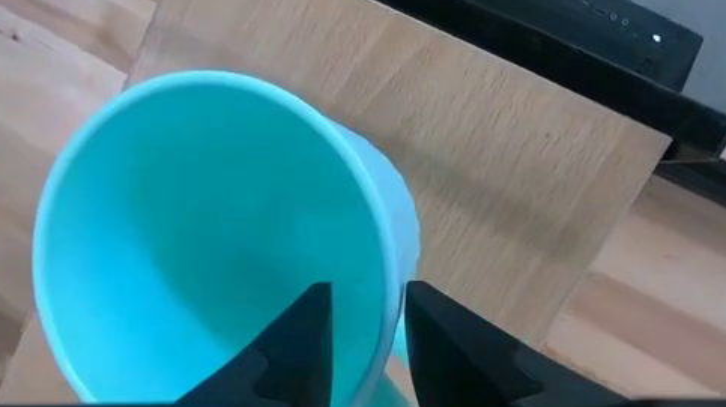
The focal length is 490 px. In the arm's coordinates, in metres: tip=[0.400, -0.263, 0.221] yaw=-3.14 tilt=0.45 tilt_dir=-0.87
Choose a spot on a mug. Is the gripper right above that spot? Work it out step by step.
Mug: pixel (214, 233)
Where the gripper would land: (420, 263)
Offset right in the image ≈ -0.052 m
Offset up in the image ≈ 0.013 m
Image right, in the arm's axes = (cos(yaw), sin(yaw)) = (cos(-3.14), sin(-3.14)) = (-1.000, -0.002)
Image up, in the arm's axes = (-sin(yaw), cos(yaw)) = (0.002, -1.000)
Move = offset right × image right + offset up × image up = -0.052 × (-1.000, -0.002) + 0.013 × (0.002, -1.000) = (0.052, -0.013) m
Target = tip + move = (0.400, -0.263) + (0.052, -0.013) = (0.452, -0.276) m
Distance to move = √(0.052² + (-0.013)²) = 0.054 m
Lined up (within 0.02 m)? 0.054 ≥ 0.02, so no
